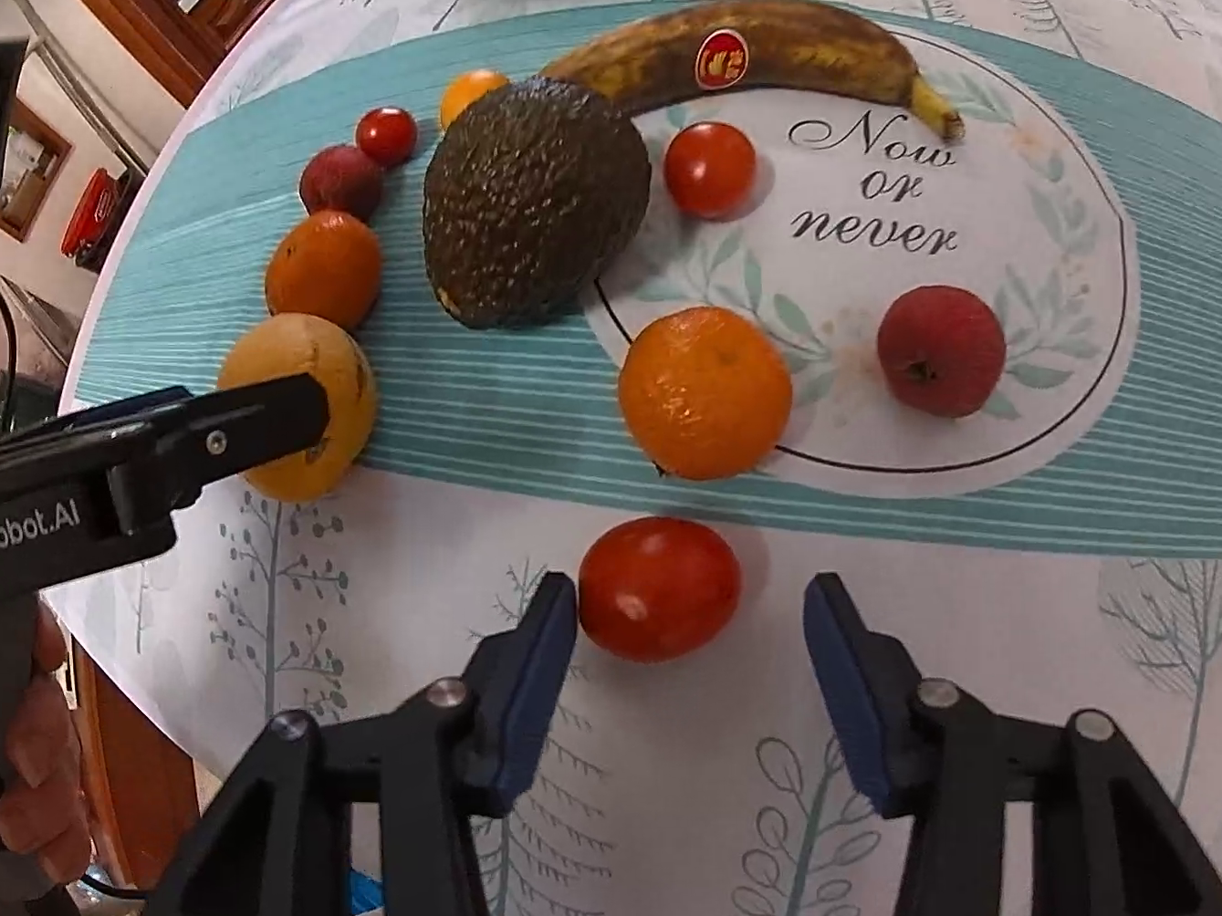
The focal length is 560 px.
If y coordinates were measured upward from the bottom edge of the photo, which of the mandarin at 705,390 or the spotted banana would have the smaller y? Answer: the mandarin
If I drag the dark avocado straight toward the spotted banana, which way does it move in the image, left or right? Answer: right
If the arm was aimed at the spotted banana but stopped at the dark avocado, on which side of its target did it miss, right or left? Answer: left
